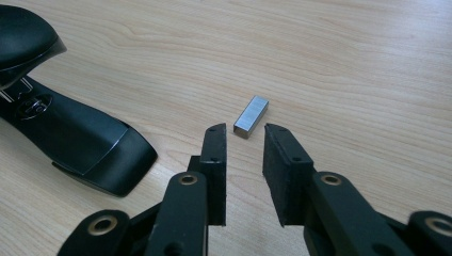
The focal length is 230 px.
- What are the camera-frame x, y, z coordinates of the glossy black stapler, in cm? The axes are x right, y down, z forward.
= (-8.9, 1.5, 15.9)
